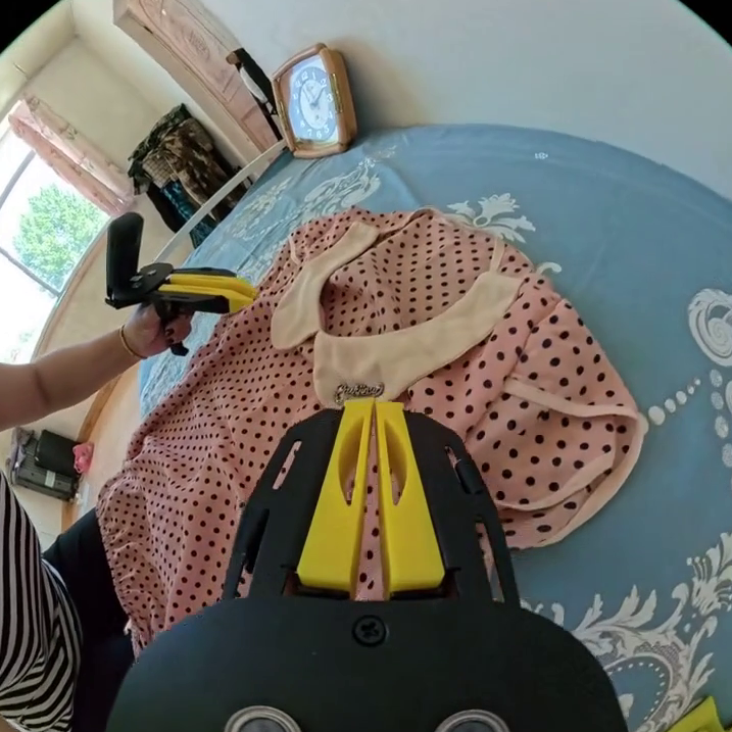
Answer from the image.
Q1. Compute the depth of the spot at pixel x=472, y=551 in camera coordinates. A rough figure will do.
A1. About 57 mm.

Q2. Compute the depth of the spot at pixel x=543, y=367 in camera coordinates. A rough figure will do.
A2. About 168 mm.

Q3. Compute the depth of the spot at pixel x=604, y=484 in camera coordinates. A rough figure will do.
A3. About 122 mm.

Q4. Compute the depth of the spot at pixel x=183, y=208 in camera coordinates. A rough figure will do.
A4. About 1694 mm.

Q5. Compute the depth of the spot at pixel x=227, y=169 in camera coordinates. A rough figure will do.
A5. About 1583 mm.

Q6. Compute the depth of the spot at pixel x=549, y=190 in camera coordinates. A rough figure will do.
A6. About 272 mm.

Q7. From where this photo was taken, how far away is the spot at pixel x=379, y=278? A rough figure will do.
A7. About 285 mm.

